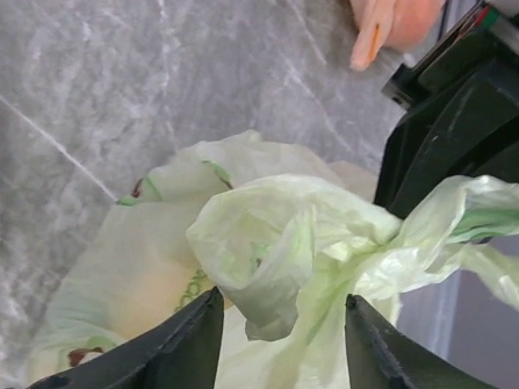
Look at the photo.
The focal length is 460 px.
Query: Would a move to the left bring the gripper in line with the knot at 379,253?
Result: No.
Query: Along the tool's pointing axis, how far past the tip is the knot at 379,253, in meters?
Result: 0.04
